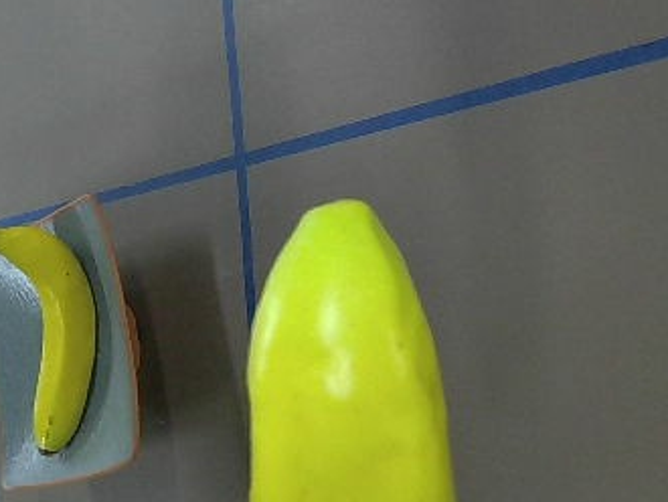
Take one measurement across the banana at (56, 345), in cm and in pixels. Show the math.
Physical span ≈ 16.1 cm
Edges: (14, 227), (82, 418)
Span in the image = √((82 − 14)² + (418 − 227)²) = 203 px
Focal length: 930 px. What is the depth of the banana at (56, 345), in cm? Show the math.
Depth = focal length × physical span ÷ span in the image = 930 × 16.1 ÷ 203 = 73.8 cm
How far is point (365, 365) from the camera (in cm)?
15.1
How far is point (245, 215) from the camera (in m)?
0.682
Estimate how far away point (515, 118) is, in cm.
52.4
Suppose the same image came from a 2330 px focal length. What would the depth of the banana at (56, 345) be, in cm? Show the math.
Depth = focal length × physical span ÷ span in the image = 2330 × 16.1 ÷ 203 = 184.8 cm
